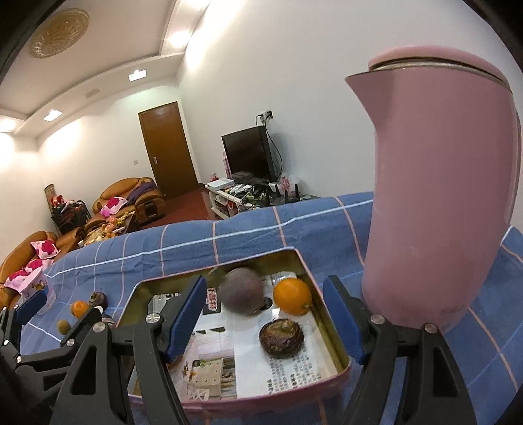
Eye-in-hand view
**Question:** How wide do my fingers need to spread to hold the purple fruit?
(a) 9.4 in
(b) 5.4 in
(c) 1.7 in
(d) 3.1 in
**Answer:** (c) 1.7 in

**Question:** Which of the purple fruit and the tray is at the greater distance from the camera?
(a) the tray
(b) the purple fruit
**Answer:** (a) the tray

